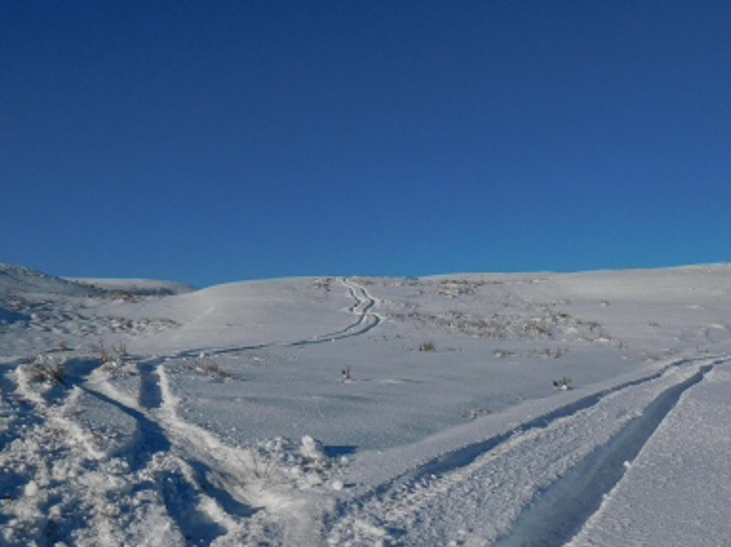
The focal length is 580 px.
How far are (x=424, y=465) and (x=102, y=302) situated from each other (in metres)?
22.6

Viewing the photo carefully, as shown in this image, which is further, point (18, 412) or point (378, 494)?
point (18, 412)

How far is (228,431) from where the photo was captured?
570 cm

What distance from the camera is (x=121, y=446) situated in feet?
16.7

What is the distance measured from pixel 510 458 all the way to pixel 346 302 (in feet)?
72.9

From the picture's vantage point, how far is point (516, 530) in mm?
3561

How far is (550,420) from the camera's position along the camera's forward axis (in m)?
6.62

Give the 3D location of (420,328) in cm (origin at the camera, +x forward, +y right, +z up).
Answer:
(1878, 184, -190)

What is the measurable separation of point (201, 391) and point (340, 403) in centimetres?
190

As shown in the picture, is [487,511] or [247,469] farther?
[247,469]

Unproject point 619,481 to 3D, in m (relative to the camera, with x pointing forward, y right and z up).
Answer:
(4.57, 2.12, -1.75)

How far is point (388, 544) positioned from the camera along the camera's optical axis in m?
3.39

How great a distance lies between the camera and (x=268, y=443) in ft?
17.4

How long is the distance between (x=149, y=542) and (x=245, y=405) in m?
3.35

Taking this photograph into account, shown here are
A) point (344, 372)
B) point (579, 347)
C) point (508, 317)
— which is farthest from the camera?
point (508, 317)

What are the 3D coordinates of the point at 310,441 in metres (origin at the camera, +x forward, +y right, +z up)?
(5.22, -0.51, -1.58)

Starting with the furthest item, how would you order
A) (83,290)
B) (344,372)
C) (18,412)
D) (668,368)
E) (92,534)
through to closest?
(83,290) → (668,368) → (344,372) → (18,412) → (92,534)

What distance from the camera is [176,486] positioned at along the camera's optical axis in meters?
4.44

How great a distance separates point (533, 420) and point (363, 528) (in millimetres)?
3461

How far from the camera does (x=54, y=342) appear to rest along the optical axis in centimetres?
1320

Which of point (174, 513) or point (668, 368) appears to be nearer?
point (174, 513)

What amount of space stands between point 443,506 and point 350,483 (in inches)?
31.6

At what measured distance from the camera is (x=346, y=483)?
4391 mm
